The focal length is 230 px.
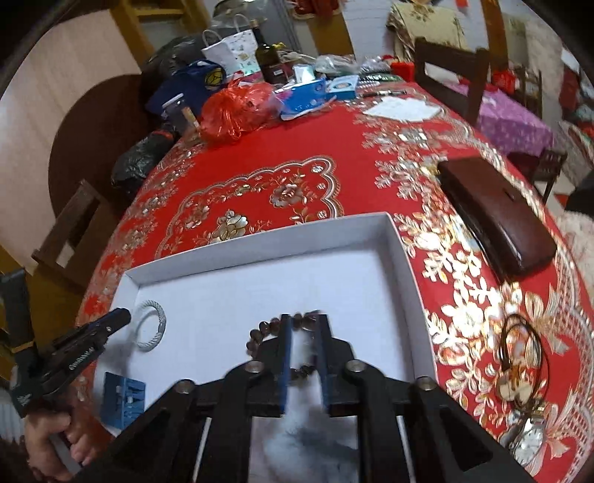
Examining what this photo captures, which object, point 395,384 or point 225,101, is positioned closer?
point 395,384

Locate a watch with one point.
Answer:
(529, 442)

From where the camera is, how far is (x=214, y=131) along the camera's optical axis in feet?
1.555

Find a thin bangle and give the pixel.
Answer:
(520, 342)

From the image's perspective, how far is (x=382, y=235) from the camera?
0.629 ft

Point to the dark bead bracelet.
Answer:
(260, 334)

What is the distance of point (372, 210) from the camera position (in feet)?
0.753

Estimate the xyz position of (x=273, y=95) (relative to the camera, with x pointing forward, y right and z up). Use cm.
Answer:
(41.0, -5.8, 37.6)

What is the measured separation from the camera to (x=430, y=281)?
16.8 cm

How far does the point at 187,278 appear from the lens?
25.0 cm

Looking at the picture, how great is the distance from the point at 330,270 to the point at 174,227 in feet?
0.901

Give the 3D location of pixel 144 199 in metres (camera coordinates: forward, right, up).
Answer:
(0.481, -0.403, 0.168)

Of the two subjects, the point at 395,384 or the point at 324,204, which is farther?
the point at 324,204

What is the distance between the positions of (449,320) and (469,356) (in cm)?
3.4

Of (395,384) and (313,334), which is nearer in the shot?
(395,384)

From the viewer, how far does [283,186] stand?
30.0 cm

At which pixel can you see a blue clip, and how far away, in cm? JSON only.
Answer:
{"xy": [124, 403], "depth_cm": 14.9}

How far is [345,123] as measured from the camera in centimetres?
37.4

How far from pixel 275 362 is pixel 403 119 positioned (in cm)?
45.2

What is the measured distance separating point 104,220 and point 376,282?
98.8 cm

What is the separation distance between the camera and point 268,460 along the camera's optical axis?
12.3 cm
